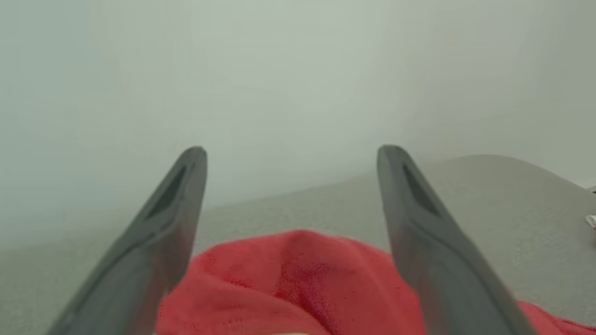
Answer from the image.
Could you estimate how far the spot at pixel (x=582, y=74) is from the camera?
Looks like 0.913 m.
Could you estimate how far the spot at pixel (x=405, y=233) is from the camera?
Looks like 0.086 m.
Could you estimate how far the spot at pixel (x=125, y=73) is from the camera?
Looks like 0.451 m.
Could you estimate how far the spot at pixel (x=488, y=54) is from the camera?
Looks like 0.729 m.
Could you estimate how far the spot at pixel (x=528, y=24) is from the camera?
Looks like 0.752 m.
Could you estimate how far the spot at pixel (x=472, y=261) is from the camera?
Looks like 0.075 m.
